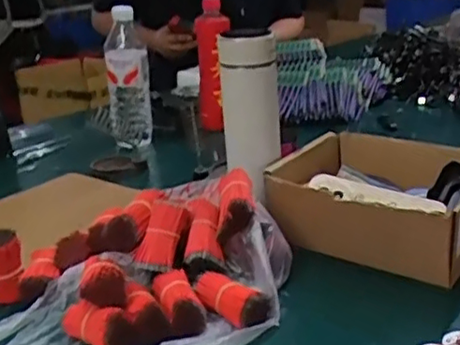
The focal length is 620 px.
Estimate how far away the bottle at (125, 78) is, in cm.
101.1
